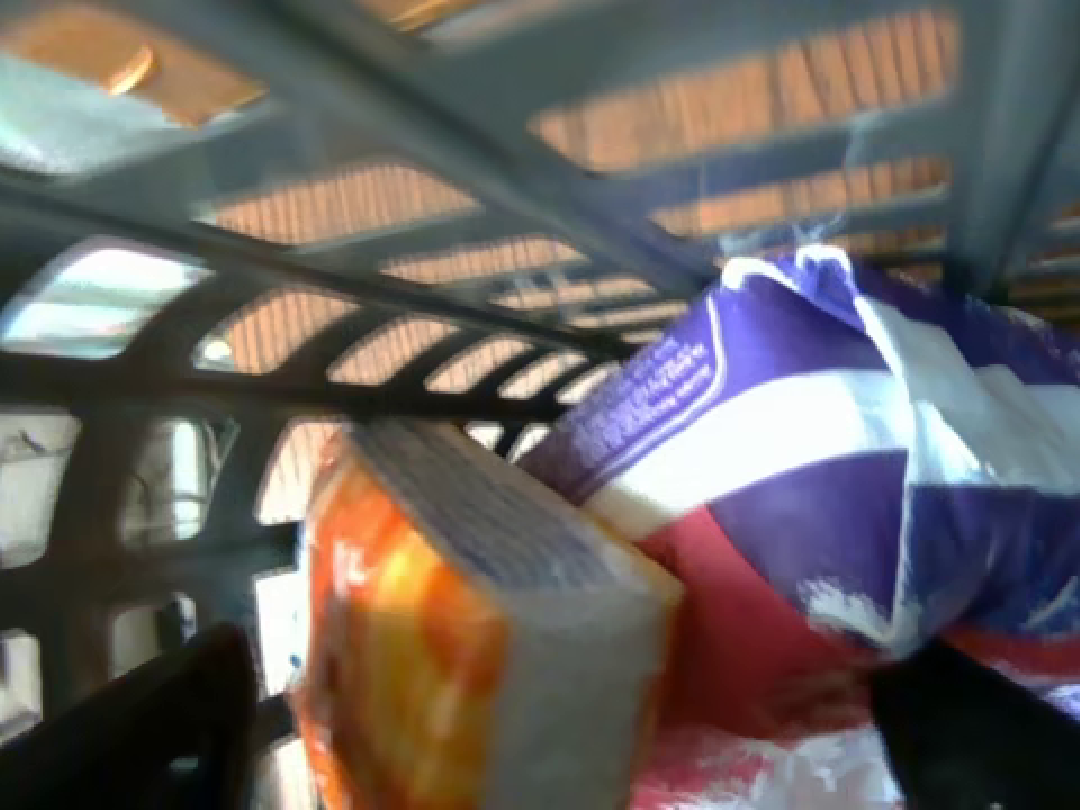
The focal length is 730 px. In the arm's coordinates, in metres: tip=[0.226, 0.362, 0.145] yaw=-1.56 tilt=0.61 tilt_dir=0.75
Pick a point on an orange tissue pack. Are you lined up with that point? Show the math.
Orange tissue pack: pixel (475, 696)
Spot straight below the gripper: (557, 664)
Offset right in the picture: about 0.006 m (as if seen from straight overhead; perspective puts the point's pixel left of the landing spot)
Offset up in the picture: about 0.008 m (as if seen from straight overhead; perspective puts the point's pixel below the landing spot)
Picture right, in the arm's axes = (cos(yaw), sin(yaw)) = (cos(-1.56), sin(-1.56)) = (0.011, -1.000)
Picture up, in the arm's axes = (-sin(yaw), cos(yaw)) = (1.000, 0.011)
Move = offset right * picture right + offset up * picture up = 0.006 * (0.011, -1.000) + 0.008 * (1.000, 0.011) = (0.008, -0.006) m
Goal = tip + move = (0.226, 0.362) + (0.008, -0.006) = (0.234, 0.356) m
Length of the move = sqrt(0.008^2 + (-0.006)^2) = 0.010 m
Lined up (within 0.02 m)? 0.010 < 0.02, so yes
